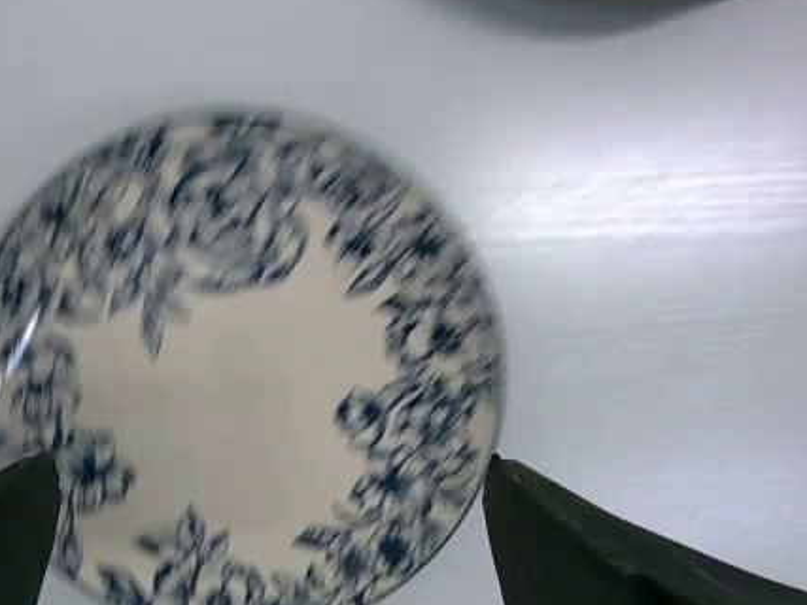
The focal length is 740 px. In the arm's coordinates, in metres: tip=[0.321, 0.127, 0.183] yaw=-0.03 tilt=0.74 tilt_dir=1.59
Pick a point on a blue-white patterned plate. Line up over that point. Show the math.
Blue-white patterned plate: at (239, 318)
Where the gripper would land: (301, 378)
Error right in the image ≈ -0.026 m
Error up in the image ≈ 0.025 m
Image right, in the arm's axes = (cos(yaw), sin(yaw)) = (cos(-0.03), sin(-0.03)) = (1.000, -0.030)
Image up, in the arm's axes = (-sin(yaw), cos(yaw)) = (0.030, 1.000)
Move = error right × image right + error up × image up = -0.026 × (1.000, -0.030) + 0.025 × (0.030, 1.000) = (-0.025, 0.026) m
Target = tip + move = (0.321, 0.127) + (-0.025, 0.026) = (0.296, 0.153) m
Distance to move = √((-0.025)² + 0.026²) = 0.036 m
Already lined up (within 0.02 m)? 0.036 ≥ 0.02, so no
